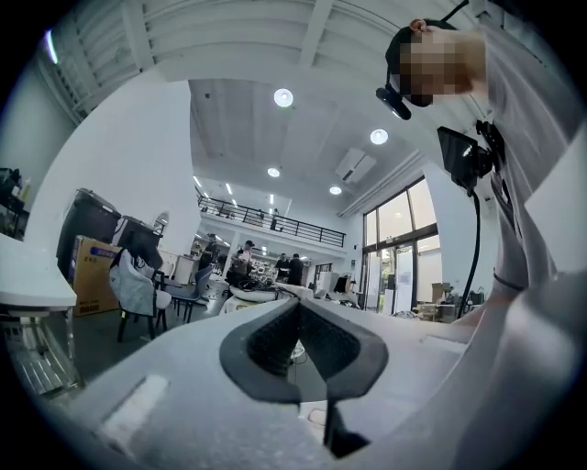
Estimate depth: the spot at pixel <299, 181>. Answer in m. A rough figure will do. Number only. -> 6.9
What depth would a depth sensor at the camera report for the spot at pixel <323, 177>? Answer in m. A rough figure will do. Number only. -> 6.2
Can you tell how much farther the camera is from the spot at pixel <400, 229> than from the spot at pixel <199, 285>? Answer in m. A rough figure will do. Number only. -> 2.7
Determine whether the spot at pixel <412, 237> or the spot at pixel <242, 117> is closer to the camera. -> spot at pixel <412, 237>
